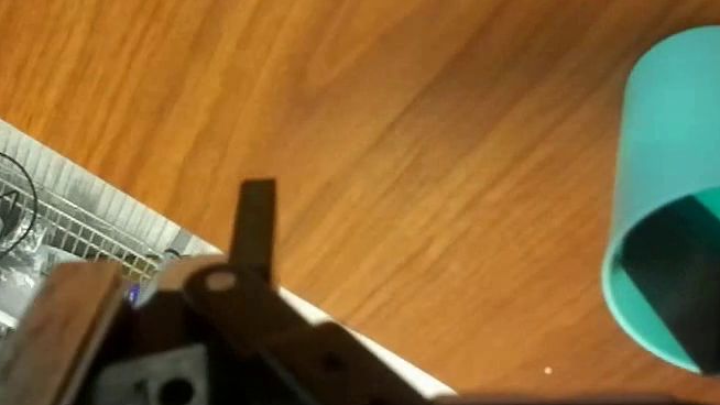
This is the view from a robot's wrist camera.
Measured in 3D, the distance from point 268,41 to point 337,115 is 1 inch.
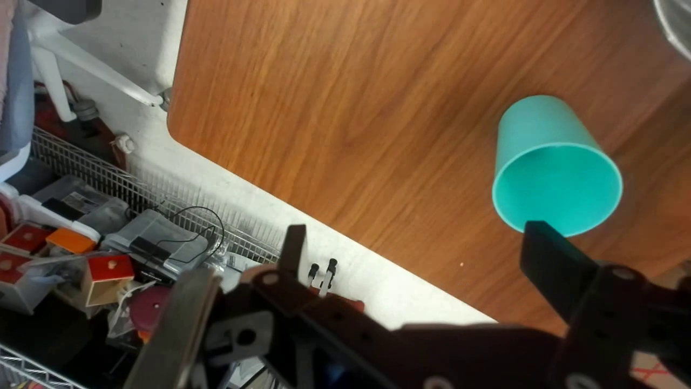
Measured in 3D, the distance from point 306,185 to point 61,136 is 53 inches.
